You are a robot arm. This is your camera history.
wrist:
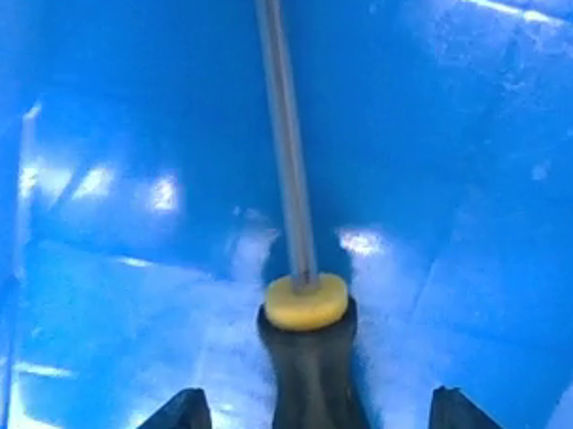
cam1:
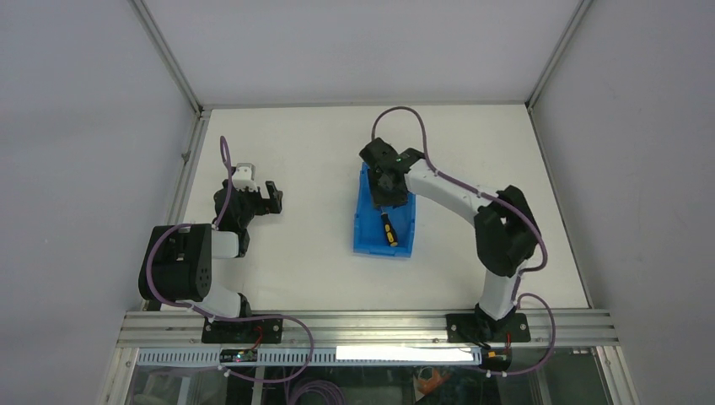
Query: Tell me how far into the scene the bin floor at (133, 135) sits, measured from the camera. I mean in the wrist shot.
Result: 6.5 inches.
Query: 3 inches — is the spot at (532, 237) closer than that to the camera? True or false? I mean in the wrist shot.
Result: False.
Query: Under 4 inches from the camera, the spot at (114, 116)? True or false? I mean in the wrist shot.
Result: False.
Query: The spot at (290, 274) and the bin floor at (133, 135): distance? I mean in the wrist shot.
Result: 1.7 inches.
